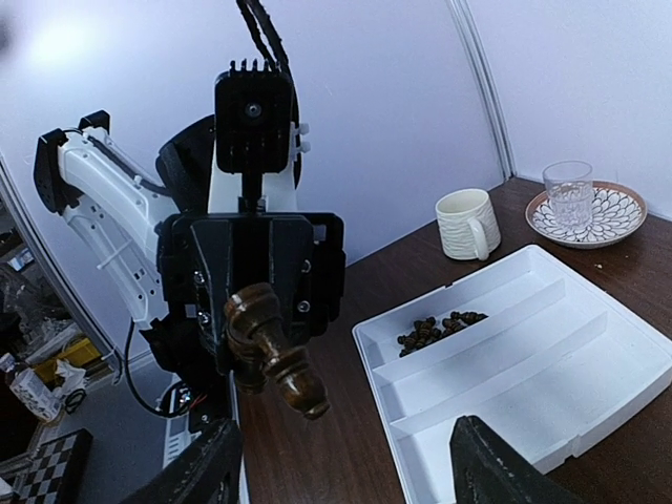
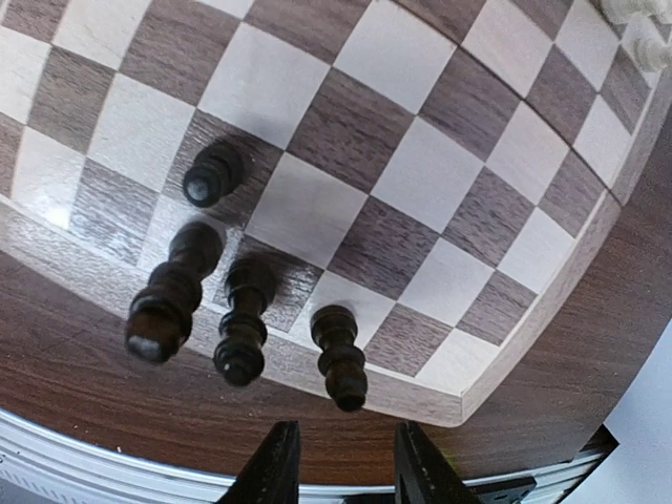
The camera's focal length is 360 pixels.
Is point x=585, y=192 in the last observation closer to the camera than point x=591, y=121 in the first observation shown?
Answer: yes
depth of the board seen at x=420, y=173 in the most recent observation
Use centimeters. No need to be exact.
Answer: 11 cm
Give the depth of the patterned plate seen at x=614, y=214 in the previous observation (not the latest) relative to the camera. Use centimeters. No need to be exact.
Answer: 46 cm
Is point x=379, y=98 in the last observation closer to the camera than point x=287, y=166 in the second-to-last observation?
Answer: yes
